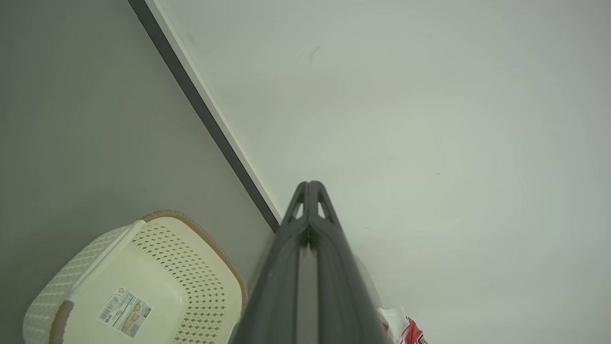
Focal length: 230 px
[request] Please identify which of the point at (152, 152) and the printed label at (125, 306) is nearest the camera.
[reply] The printed label at (125, 306).
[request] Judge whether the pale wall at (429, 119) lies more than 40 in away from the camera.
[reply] No.
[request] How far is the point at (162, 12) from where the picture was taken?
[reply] 48.2 cm.
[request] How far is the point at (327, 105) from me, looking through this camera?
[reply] 59.0 cm.
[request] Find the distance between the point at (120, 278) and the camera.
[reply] 41.3 cm.
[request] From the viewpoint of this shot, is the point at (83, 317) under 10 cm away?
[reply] No.
